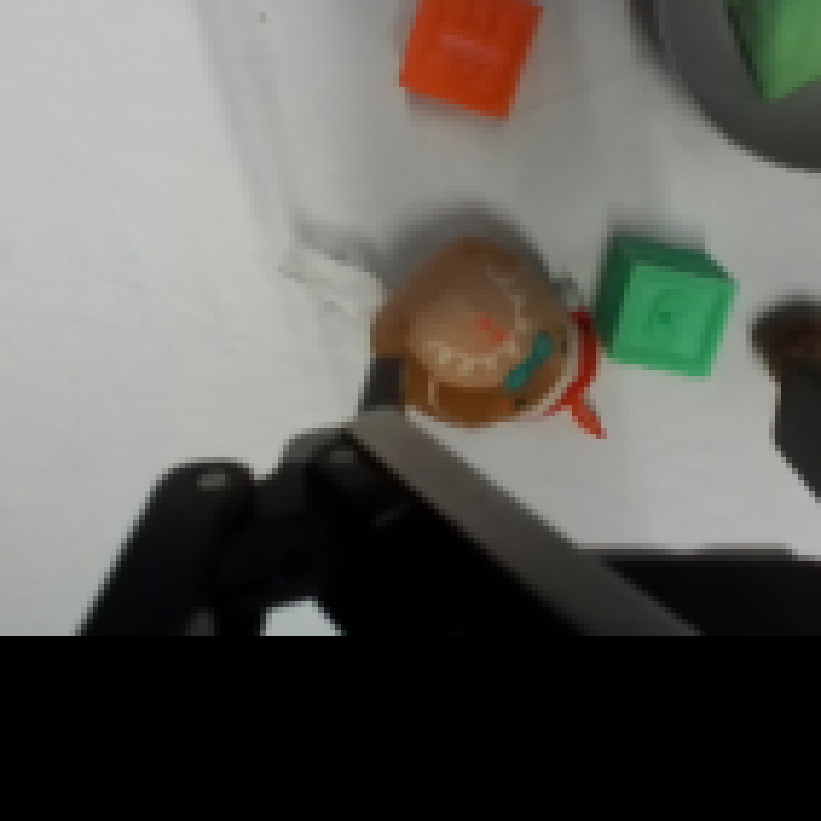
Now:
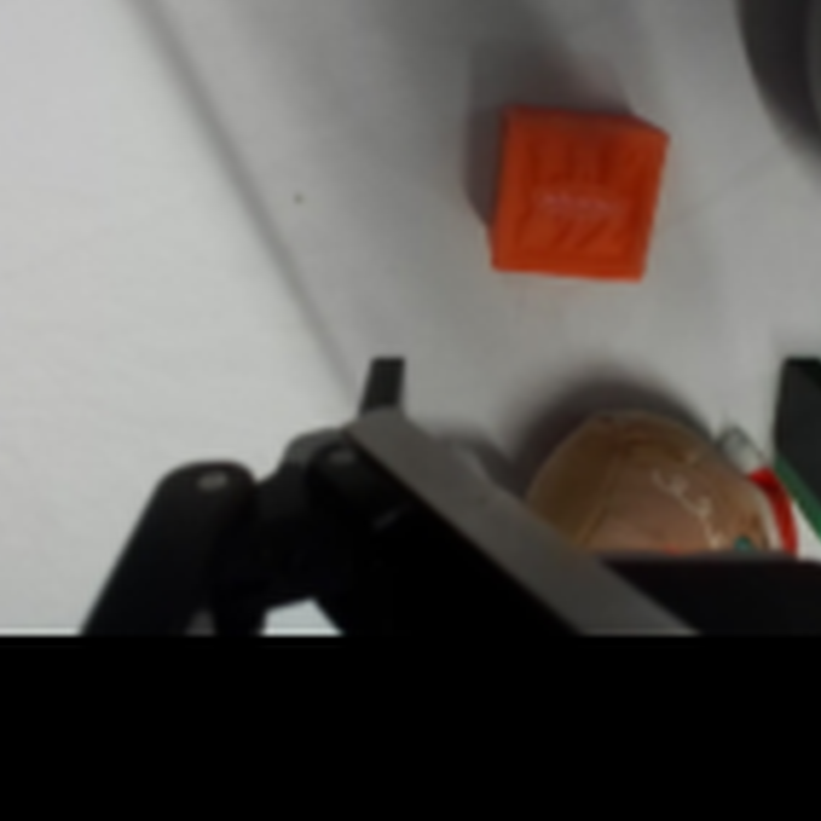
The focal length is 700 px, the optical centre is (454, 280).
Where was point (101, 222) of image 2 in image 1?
[97, 4]
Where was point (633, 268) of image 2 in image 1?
[501, 108]
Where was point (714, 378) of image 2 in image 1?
[559, 235]
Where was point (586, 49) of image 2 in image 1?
out of view
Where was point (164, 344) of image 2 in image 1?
[129, 119]
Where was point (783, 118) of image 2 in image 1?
[642, 33]
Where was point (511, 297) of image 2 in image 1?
[415, 136]
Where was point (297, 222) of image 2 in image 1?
[257, 38]
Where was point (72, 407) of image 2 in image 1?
[41, 159]
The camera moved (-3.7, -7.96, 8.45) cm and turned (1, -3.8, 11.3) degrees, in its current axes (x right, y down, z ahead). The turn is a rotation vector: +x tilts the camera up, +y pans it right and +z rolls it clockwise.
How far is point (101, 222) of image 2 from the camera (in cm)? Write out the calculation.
In image 1: (97, 4)
Lens distortion: small
Without the rotation = (97, 4) rotated by (-1, 3.8, -11.3) degrees = (112, 94)
Disparity in y = 94 − 222 = -128 px
Pixels from centre = 94 − 280 = -186 px
Depth = (focal length × move down − pixels from centre × move ahead) ÷ disparity = (700 × (-7.96) − (-186) × 8.45) ÷ (-128) = (-5572 − (-1571.7)) ÷ (-128) = -4000.3 ÷ (-128) = 31.3 cm
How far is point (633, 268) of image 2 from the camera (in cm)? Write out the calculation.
In image 1: (501, 108)
Lens distortion: small
Without the rotation = (501, 108) rotated by (-1, 3.8, -11.3) degrees = (514, 110)
Disparity in y = 110 − 268 = -158 px
Pixels from centre = 110 − 280 = -170 px
Depth = (focal length × move down − pixels from centre × move ahead) ÷ disparity = (700 × (-7.96) − (-170) × 8.45) ÷ (-158) = (-5572 − (-1436.5)) ÷ (-158) = -4135.5 ÷ (-158) = 26.2 cm
